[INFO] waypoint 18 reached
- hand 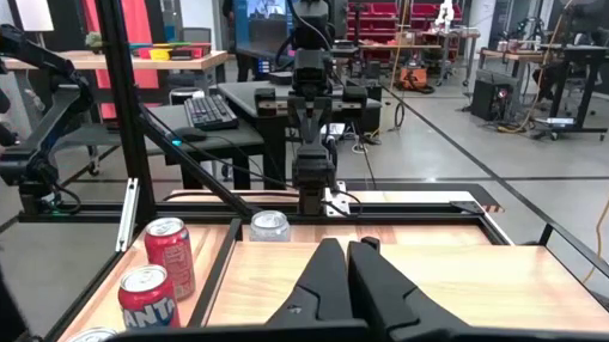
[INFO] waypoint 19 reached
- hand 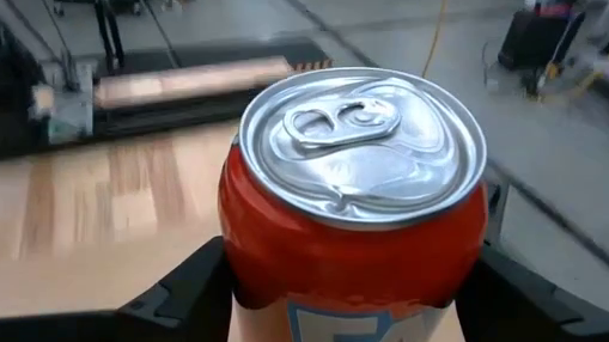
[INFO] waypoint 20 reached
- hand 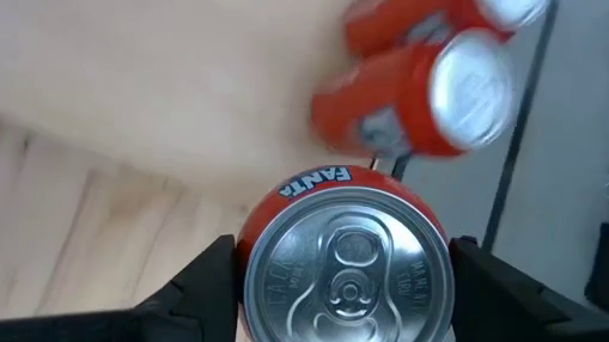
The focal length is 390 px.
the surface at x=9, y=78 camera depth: 0.21 m
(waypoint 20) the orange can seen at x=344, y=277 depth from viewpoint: 0.10 m
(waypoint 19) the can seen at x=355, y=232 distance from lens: 0.08 m
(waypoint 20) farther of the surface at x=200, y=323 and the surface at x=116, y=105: The surface at x=116, y=105
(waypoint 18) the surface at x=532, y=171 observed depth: 3.32 m
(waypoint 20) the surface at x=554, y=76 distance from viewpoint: 1.75 m
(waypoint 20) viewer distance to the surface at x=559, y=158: 1.80 m
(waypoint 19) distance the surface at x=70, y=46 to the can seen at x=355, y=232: 3.16 m
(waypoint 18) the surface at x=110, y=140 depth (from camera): 2.82 m
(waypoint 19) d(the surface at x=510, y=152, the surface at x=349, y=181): 2.19 m
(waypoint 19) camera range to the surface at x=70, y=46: 2.68 m
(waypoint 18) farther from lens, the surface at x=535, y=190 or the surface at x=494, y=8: The surface at x=494, y=8
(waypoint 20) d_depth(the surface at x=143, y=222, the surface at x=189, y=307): 0.24 m
